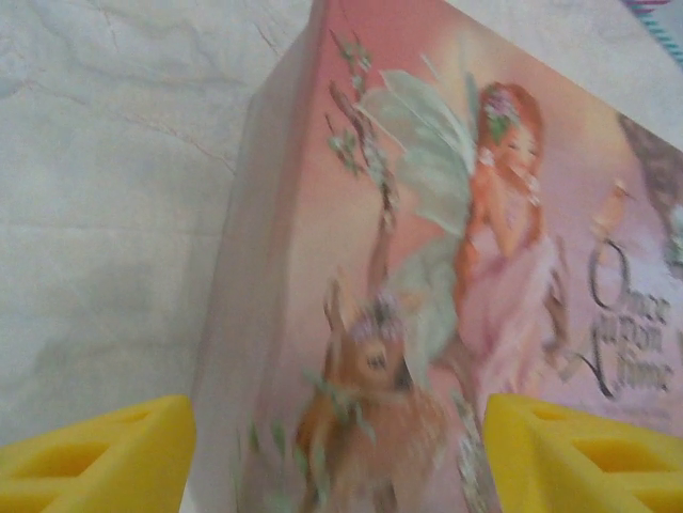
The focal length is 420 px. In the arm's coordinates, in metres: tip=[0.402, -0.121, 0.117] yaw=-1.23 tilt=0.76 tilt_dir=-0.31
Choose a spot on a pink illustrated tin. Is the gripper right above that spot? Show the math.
Pink illustrated tin: at (427, 266)
Spot straight below the gripper: (322, 409)
Gap right in the picture ≈ 0.033 m
Gap up in the picture ≈ 0.036 m
Picture right, in the arm's axes = (cos(yaw), sin(yaw)) = (cos(-1.23), sin(-1.23)) = (0.334, -0.942)
Picture up, in the arm's axes = (-sin(yaw), cos(yaw)) = (0.942, 0.334)
Move = gap right × picture right + gap up × picture up = 0.033 × (0.334, -0.942) + 0.036 × (0.942, 0.334) = (0.045, -0.019) m
New position = tip + move = (0.402, -0.121) + (0.045, -0.019) = (0.447, -0.140) m
Length of the move = √(0.045² + (-0.019)²) = 0.049 m
Lined up (within 0.02 m)? 0.049 ≥ 0.02, so no
